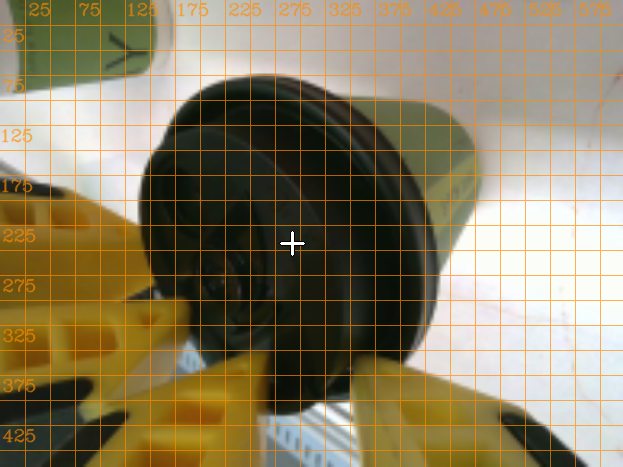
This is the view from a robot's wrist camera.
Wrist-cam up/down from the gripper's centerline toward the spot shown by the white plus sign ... up
